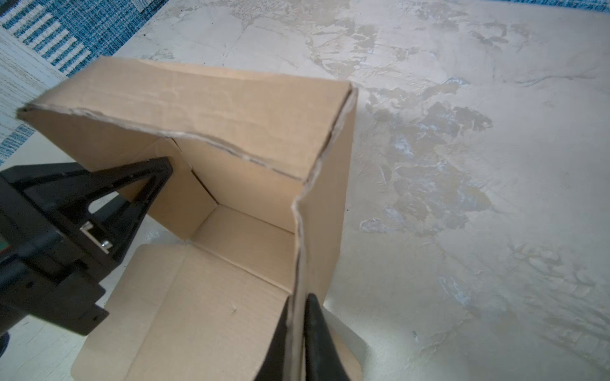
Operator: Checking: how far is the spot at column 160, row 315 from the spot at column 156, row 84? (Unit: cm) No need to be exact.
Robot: Estimated: 19 centimetres.
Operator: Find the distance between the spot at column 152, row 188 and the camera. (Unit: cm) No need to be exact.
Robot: Around 17 centimetres.
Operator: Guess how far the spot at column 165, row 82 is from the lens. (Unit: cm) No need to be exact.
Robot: That's 10 centimetres.
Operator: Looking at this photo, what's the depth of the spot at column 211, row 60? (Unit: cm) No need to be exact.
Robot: About 36 centimetres.
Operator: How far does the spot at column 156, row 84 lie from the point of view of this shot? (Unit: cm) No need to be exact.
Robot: That's 10 centimetres.
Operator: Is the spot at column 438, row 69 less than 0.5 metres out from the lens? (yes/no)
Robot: Yes
